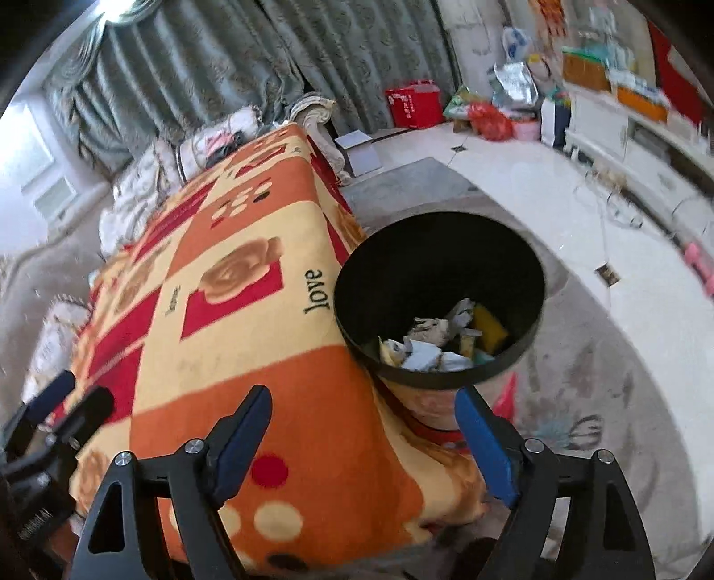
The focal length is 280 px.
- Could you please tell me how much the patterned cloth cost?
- I'm sorry, but I can't tell its price from a photo.
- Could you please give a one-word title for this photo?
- Indoors
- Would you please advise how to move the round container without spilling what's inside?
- Please grip it firmly, keep it upright and move it slowly.
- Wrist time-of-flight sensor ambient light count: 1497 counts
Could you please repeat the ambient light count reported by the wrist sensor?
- 1497 counts
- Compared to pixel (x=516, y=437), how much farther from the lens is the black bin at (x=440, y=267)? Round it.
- 0.26 m
